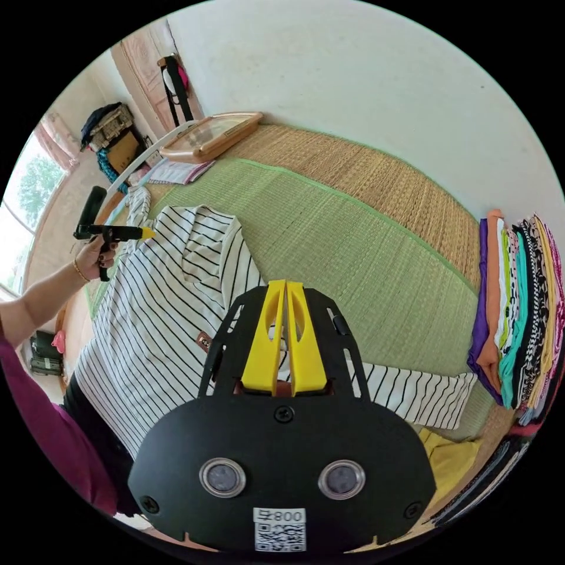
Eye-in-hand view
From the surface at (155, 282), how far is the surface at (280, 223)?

Roughly 35.9 cm in a straight line.

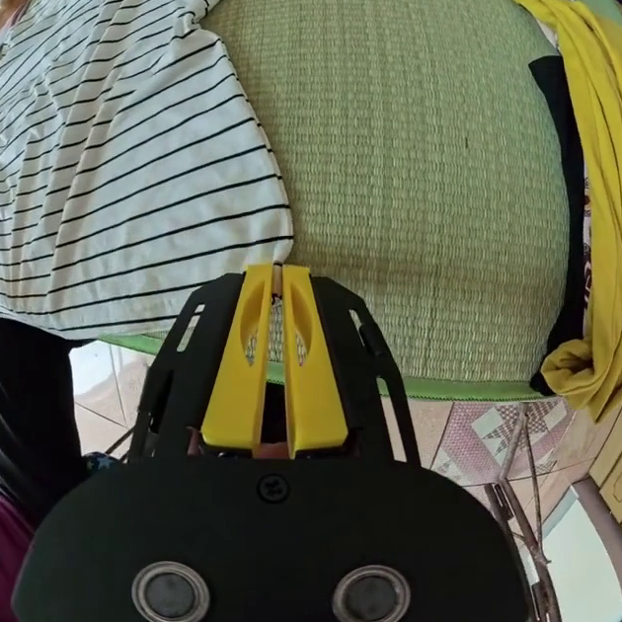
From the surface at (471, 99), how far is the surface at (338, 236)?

Roughly 18.0 cm in a straight line.

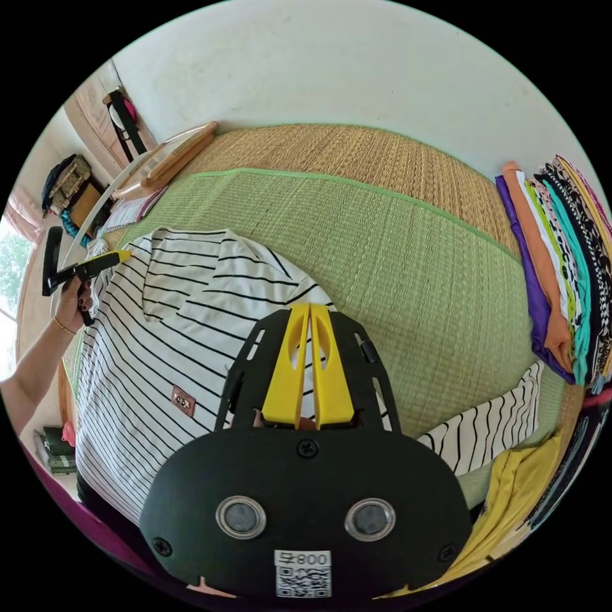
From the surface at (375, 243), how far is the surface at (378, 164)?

Roughly 22.9 cm in a straight line.

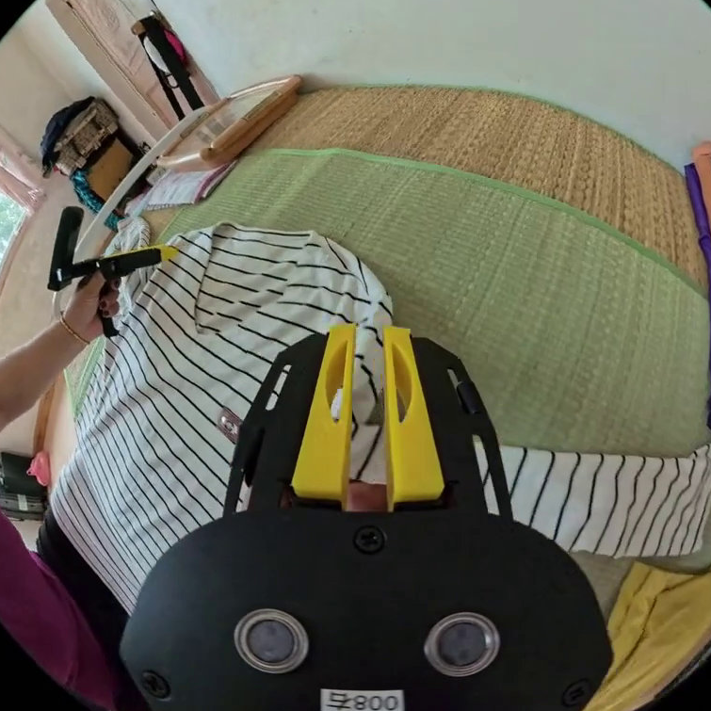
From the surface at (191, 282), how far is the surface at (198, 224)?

Roughly 17.6 cm in a straight line.

